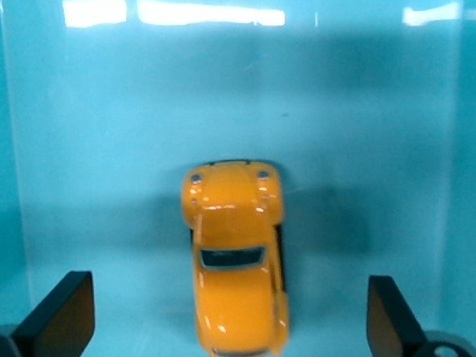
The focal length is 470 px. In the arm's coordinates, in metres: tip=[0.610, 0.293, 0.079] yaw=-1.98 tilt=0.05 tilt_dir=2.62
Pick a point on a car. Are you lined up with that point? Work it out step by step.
Car: pixel (237, 272)
Spot straight below the gripper: (239, 247)
Error right in the picture ≈ 0.000 m
Error up in the picture ≈ -0.010 m
Picture right, in the arm's axes = (cos(yaw), sin(yaw)) = (cos(-1.98), sin(-1.98)) = (-0.398, -0.917)
Picture up, in the arm's axes = (-sin(yaw), cos(yaw)) = (0.917, -0.398)
Move = error right · picture right + error up · picture up = 0.000 · (-0.398, -0.917) + (-0.010) · (0.917, -0.398) = (-0.009, 0.004) m
Goal = tip + move = (0.610, 0.293) + (-0.009, 0.004) = (0.601, 0.297) m
Distance to move = √((-0.009)² + 0.004²) = 0.010 m
Lined up (within 0.02 m)? 0.010 < 0.02, so yes
